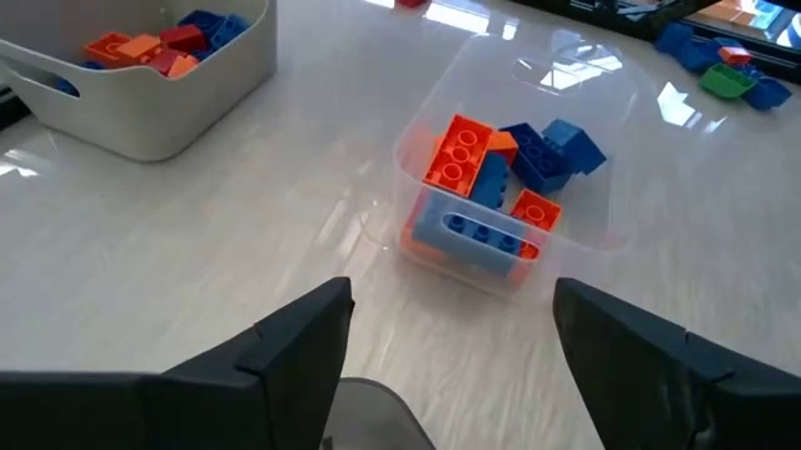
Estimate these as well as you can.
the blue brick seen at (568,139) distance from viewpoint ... 30.9 centimeters.
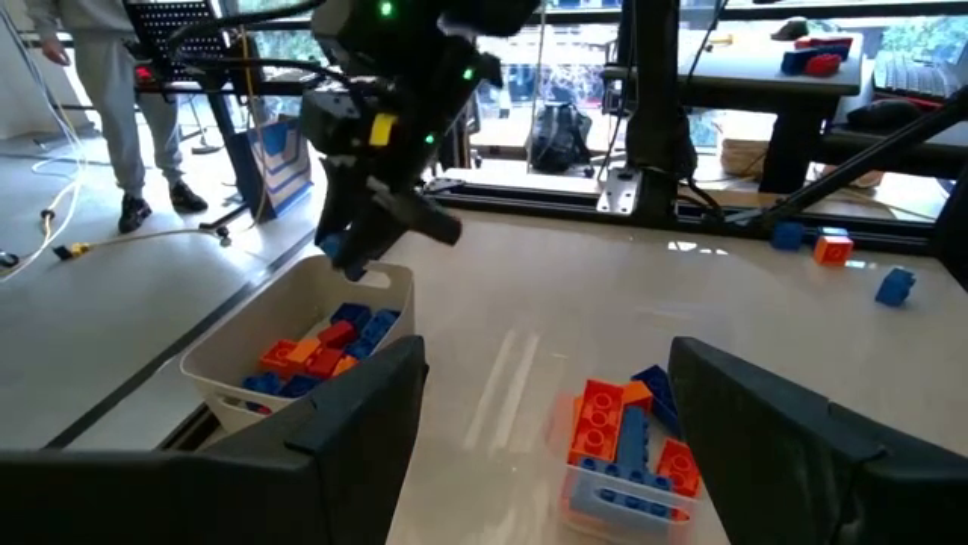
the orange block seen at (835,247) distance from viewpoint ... 60.8 centimeters.
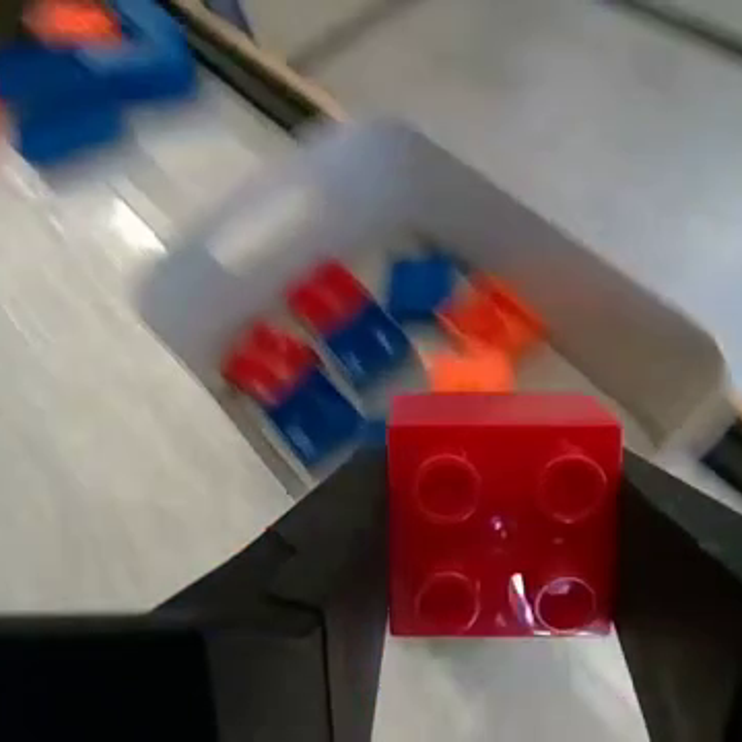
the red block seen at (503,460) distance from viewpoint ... 8.7 centimeters.
